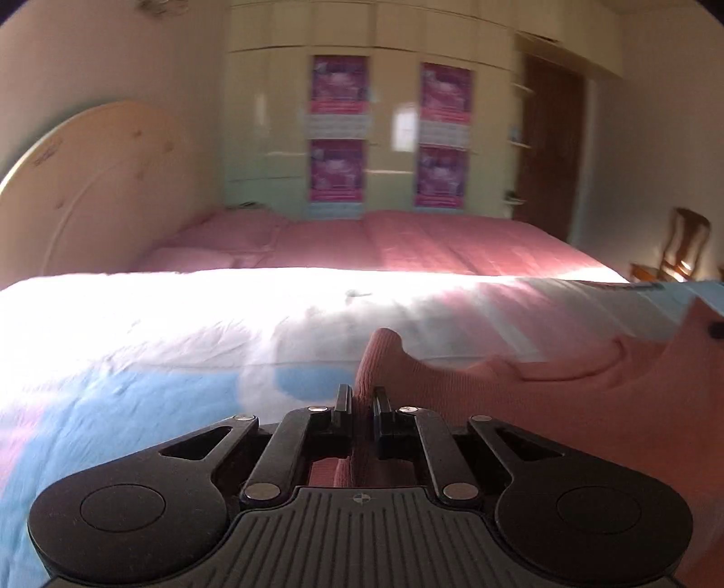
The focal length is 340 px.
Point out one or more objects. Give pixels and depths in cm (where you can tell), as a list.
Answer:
- small pink knit garment (566, 407): 17.4 cm
- pink bedspread (407, 244): 120.6 cm
- cream headboard (91, 181): 64.6 cm
- wooden chair (679, 249)

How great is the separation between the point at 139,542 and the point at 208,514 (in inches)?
0.62

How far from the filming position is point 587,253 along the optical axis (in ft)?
9.441

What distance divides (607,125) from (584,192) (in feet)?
2.536

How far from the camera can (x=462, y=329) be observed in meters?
0.275

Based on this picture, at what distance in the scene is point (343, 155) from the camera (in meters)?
2.049

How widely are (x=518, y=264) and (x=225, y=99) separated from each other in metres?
2.015

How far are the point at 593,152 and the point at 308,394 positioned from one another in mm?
3655

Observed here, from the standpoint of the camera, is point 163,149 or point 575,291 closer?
point 575,291

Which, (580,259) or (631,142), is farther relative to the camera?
(631,142)

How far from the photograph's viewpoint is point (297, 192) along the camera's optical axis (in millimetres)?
2125

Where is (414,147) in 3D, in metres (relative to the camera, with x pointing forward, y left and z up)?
(2.080, -0.327, 1.155)

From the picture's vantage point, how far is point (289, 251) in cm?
123.4

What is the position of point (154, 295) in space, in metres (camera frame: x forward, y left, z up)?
(0.310, 0.226, 0.023)

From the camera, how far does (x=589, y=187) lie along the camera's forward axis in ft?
8.779

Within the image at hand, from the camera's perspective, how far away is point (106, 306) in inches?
11.11

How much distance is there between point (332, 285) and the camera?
1.125 ft

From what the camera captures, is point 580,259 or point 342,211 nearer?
point 580,259
